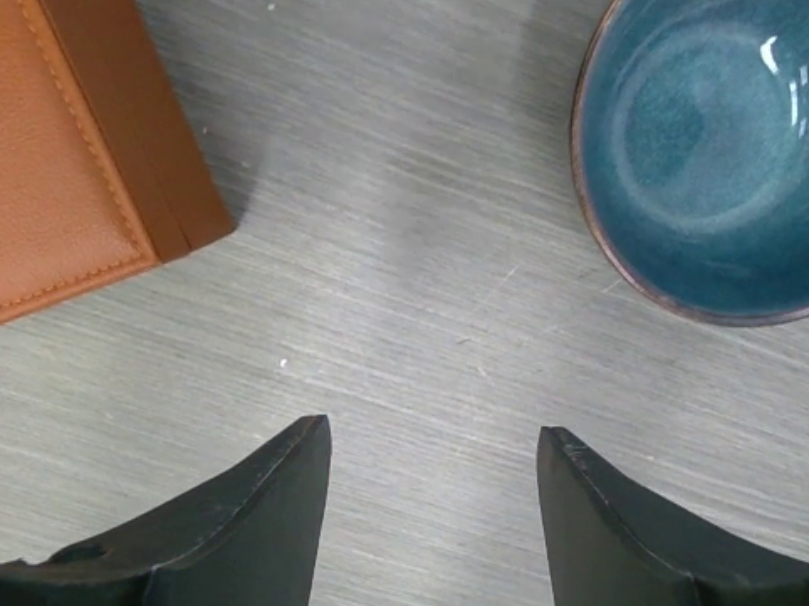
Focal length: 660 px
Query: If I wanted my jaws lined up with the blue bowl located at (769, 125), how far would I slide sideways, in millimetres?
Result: Right: 142 millimetres
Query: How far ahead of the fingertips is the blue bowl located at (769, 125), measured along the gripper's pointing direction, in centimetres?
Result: Around 17 centimetres
